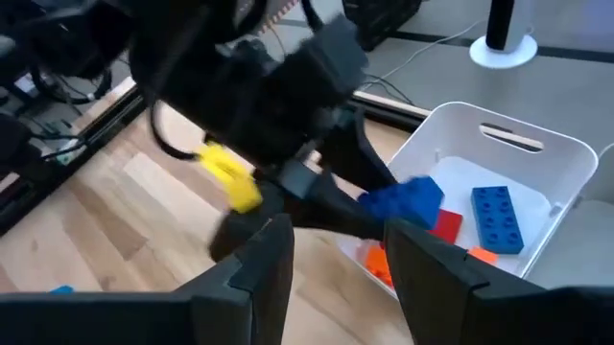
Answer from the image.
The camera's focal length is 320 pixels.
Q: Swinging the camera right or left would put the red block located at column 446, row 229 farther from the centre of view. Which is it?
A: Left
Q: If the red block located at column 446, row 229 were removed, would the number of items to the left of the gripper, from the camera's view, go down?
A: No
